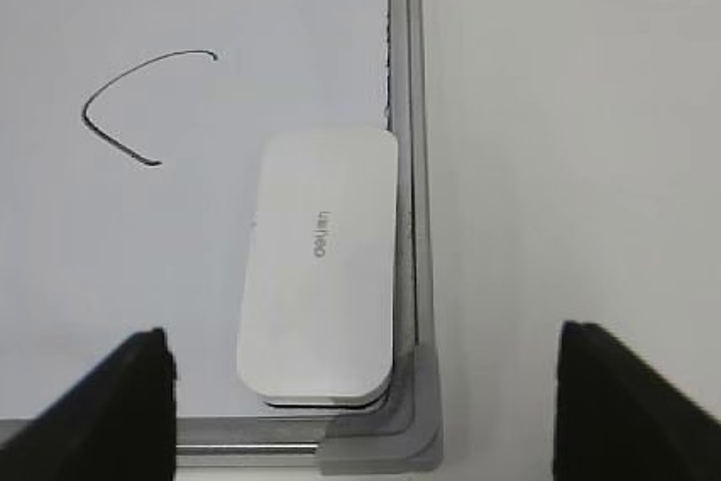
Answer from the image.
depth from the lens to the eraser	348 mm
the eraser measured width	64 mm
